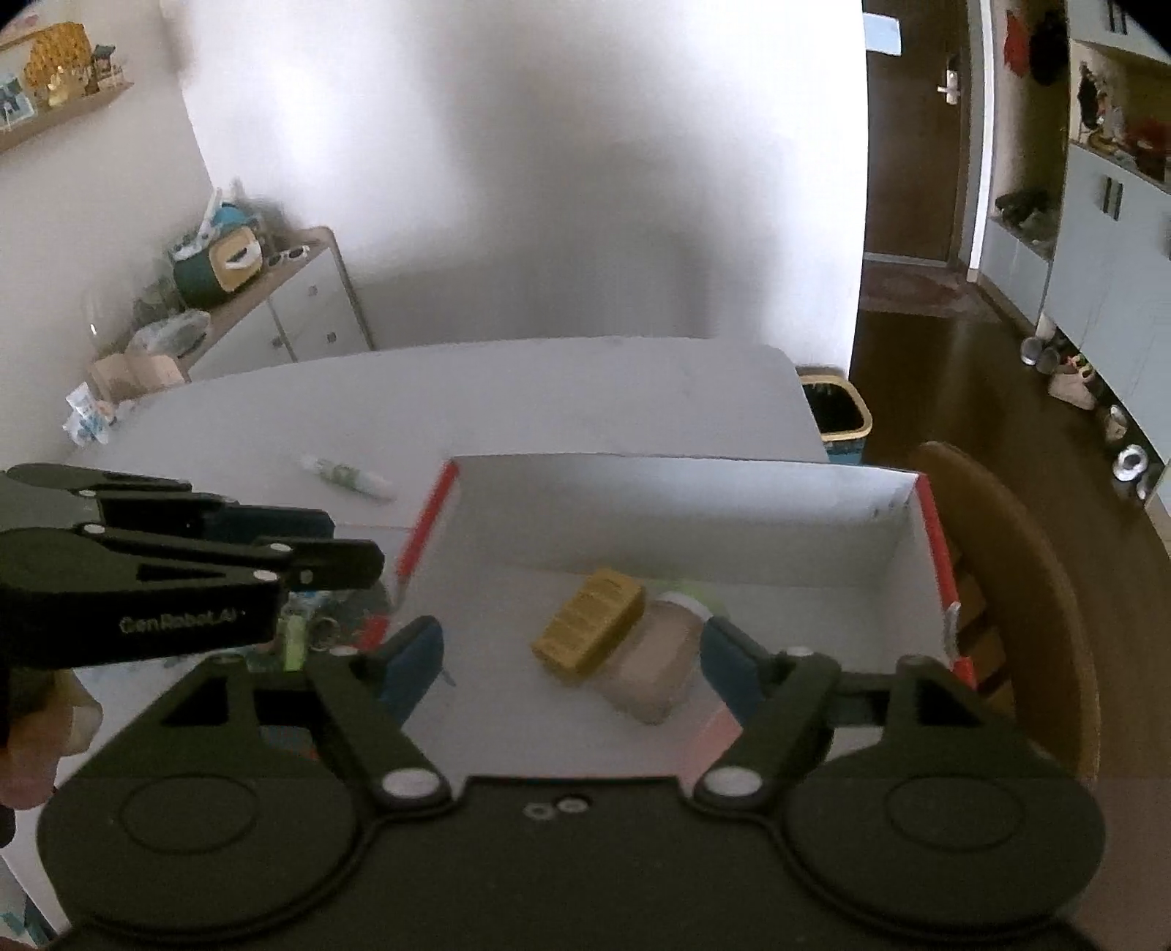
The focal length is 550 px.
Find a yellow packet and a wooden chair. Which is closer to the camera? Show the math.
Yellow packet: at (589, 622), depth ≈ 30.8 cm
Wooden chair: at (1025, 585), depth ≈ 27.3 cm
Compare the depths: 27.3 < 30.8
Closer to the camera: wooden chair
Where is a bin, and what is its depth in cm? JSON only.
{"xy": [839, 412], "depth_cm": 116.6}
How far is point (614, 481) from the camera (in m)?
0.304
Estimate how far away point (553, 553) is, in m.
0.358
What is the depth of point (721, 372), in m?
0.513
